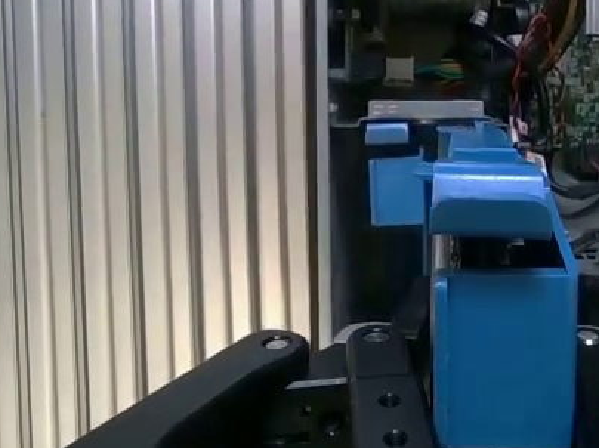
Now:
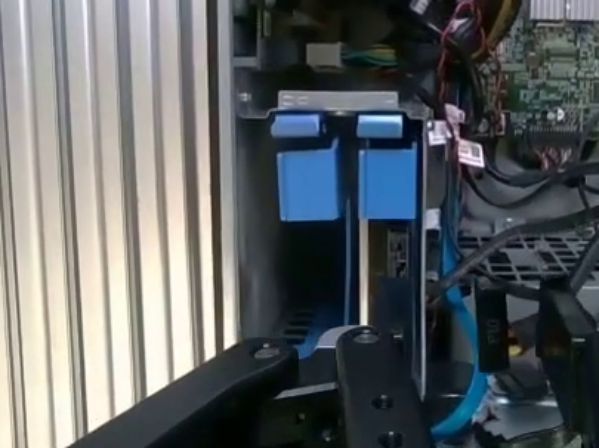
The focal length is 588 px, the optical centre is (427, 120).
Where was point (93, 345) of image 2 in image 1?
[158, 358]
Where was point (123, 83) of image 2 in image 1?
[189, 101]
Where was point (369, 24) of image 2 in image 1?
[431, 40]
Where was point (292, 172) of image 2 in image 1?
[382, 178]
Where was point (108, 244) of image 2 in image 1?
[173, 259]
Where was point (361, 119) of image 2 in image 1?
[442, 127]
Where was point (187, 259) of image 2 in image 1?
[249, 273]
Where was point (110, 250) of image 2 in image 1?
[175, 264]
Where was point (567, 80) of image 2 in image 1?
out of view
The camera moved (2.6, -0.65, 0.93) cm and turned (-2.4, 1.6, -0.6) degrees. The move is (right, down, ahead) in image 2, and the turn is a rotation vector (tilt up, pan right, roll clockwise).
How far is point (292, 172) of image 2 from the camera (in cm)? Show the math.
Match in image 1: (382, 178)
Lens distortion: small
With the camera's turn undone = (382, 178) rotated by (2.4, -1.6, 0.6) degrees = (365, 153)
Disparity in x = 365 - 292 = 73 px
Pixels from centre = 365 - 427 = -62 px
Depth = (focal length * move right - pixels from centre * move ahead) / disparity = (588 * 2.6 - (-62) * 0.93) / 73 = (1528.8 - (-57.66)) / 73 = 1586.46 / 73 = 21.7 cm
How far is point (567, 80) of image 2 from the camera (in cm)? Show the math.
Match in image 1: out of view, so can't triangulate
Depth: about 35.3 cm
